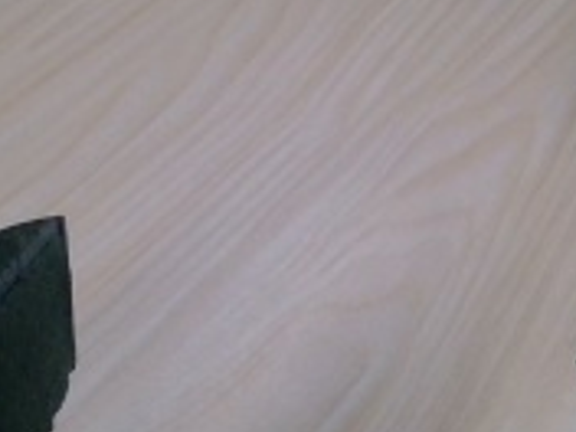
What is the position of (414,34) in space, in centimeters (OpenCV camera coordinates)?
(5.5, -7.9, 31.1)

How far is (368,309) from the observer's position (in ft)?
0.76

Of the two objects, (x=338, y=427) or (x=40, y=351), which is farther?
(x=338, y=427)

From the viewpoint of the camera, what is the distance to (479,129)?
28.0cm

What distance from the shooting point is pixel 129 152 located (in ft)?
0.88

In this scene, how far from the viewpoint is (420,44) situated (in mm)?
308

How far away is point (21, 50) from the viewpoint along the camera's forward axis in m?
0.30

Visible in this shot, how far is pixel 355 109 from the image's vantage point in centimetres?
28.4

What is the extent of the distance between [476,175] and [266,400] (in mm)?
117

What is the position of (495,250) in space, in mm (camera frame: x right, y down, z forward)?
(71, 12, 247)

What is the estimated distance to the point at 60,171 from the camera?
10.34 inches

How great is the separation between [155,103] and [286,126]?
0.05 meters

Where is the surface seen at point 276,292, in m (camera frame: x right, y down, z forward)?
(-0.004, 0.025, 0.235)

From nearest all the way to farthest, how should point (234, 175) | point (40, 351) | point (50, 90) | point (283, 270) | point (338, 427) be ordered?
point (40, 351) → point (338, 427) → point (283, 270) → point (234, 175) → point (50, 90)

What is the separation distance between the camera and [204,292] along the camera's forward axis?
0.767ft

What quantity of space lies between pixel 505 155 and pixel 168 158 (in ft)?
0.42

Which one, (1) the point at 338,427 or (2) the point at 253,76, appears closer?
(1) the point at 338,427

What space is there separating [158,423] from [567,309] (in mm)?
136

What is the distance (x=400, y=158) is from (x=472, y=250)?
0.151ft

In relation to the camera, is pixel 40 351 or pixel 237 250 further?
pixel 237 250

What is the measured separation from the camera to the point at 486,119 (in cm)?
28.3

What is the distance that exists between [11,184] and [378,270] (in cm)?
13.6

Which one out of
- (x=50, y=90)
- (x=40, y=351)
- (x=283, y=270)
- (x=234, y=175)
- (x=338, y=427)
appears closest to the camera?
(x=40, y=351)
